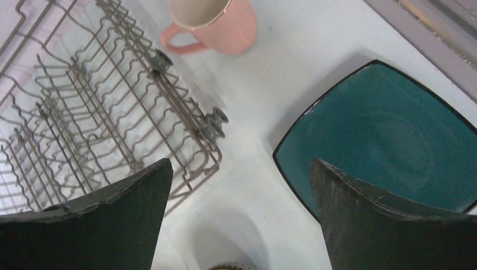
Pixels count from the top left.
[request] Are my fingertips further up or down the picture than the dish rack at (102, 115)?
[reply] down
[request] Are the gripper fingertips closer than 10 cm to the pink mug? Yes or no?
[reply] no
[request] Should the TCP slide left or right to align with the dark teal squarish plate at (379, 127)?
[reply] right
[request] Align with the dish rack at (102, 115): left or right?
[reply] left
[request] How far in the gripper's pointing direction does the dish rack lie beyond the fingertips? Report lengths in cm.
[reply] 23.2 cm
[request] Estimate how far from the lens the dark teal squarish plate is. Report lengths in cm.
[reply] 27.3 cm
